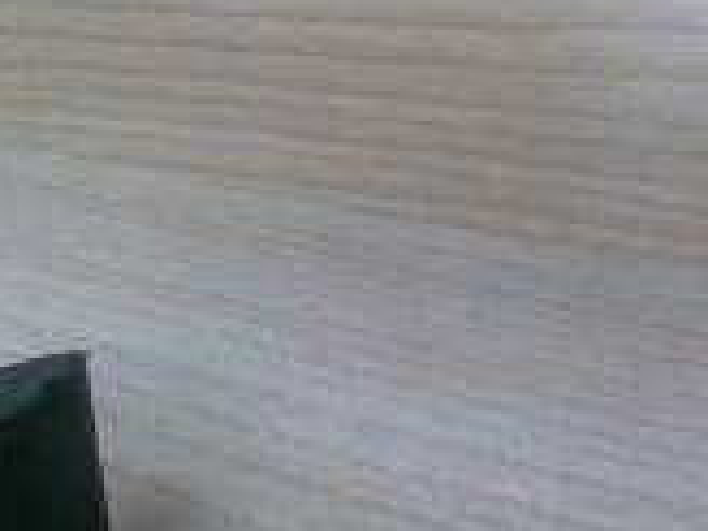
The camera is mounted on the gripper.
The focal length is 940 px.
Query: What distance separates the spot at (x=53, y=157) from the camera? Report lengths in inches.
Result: The spot at (x=53, y=157) sits about 5.0 in away.
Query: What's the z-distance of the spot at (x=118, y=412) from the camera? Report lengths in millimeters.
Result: Close to 107 mm.
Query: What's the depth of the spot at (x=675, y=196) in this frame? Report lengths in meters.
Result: Close to 0.112 m.
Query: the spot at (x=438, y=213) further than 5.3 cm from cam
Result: yes
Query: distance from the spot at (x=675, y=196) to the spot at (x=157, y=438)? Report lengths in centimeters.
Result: Straight line: 6.7 cm.
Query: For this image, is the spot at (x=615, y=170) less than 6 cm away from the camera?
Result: no
